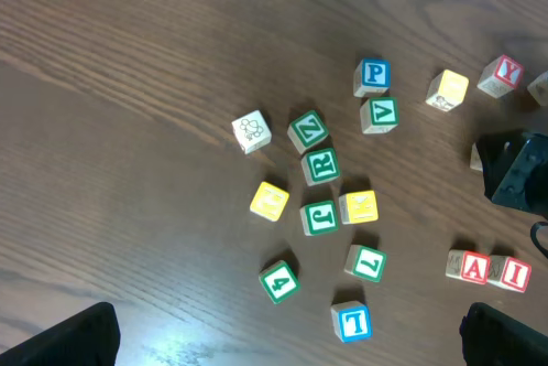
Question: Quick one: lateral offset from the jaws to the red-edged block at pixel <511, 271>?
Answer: 9.2in to the right

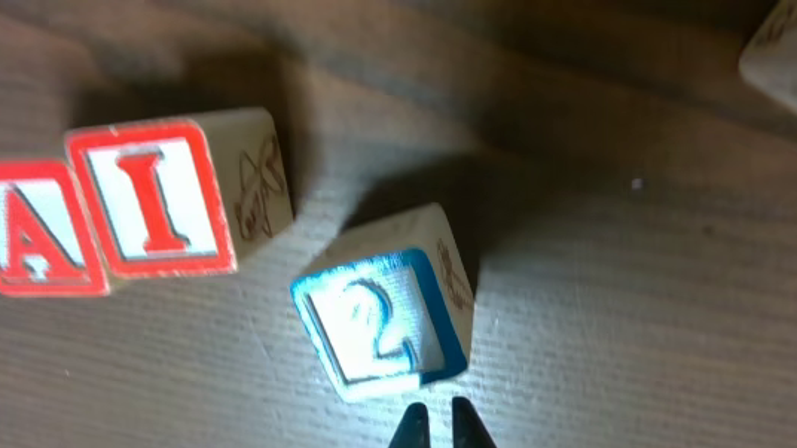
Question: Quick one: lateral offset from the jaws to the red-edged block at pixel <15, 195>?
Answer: 3.3in to the left

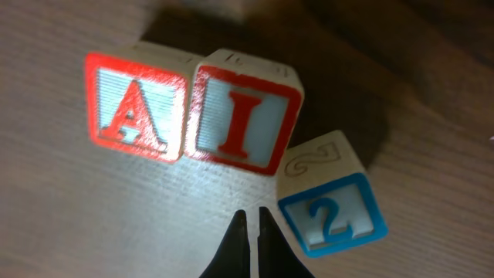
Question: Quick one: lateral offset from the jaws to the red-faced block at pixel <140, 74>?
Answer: 1.1in to the left

